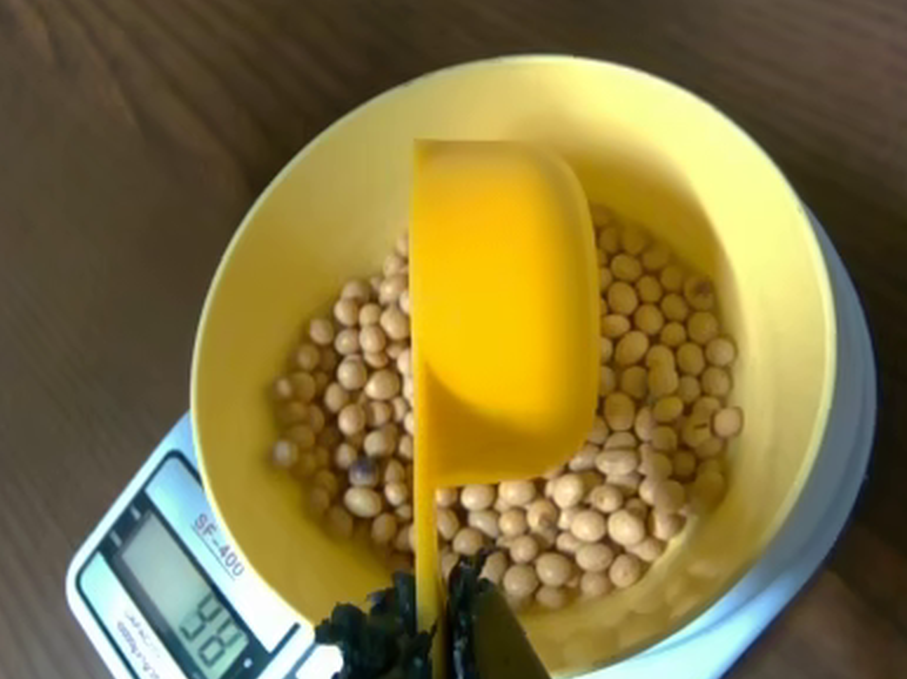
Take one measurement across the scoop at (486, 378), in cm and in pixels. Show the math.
Actual size ≈ 3.0 cm
Opposite edges: (413, 380), (597, 377)
Size in the image = sqrt((597 - 413)^2 + (380 - 377)^2) = 184 px
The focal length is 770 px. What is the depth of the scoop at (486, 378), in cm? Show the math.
Depth = focal length * actual size / size in the image = 770 * 3.0 / 184 = 12.6 cm
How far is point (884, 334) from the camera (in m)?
0.194
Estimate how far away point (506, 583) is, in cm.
16.0
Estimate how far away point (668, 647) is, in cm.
16.6
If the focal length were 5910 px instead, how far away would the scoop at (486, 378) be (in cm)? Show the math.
Depth = focal length * actual size / size in the image = 5910 * 3.0 / 184 = 96.4 cm
